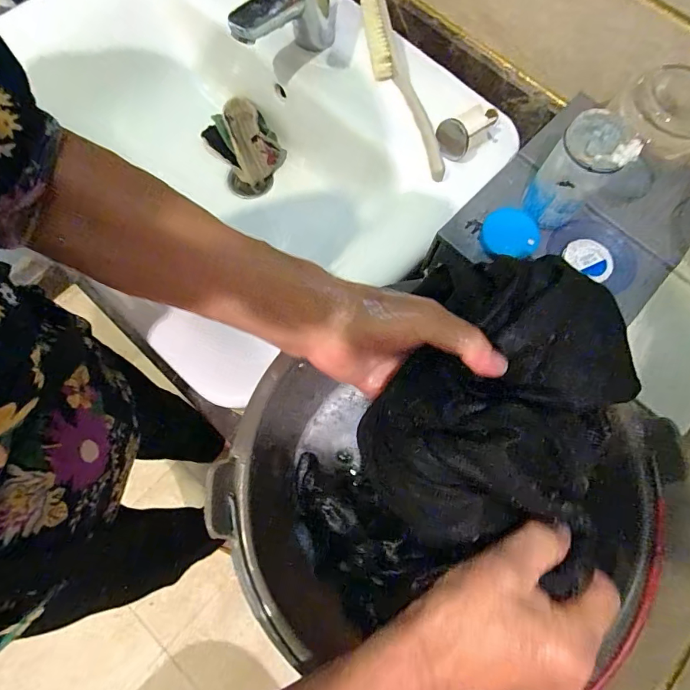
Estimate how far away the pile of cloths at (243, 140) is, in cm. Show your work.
Edges: (222, 108), (271, 186)
Real span ~ 12.6 cm
Span in pixels = sqrt((271 - 222)**2 + (186 - 108)**2) = 92 px
Focal length ~ 420 px
Depth = focal length * real span / span in pixels = 420 * 12.6 / 92 = 57.5 cm
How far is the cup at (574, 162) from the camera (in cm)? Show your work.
Edges: (524, 212), (623, 121)
Real span ~ 10.6 cm
Span in pixels = sqrt((623 - 524)**2 + (212 - 121)**2) = 134 px
Depth = focal length * real span / span in pixels = 420 * 10.6 / 134 = 33.2 cm
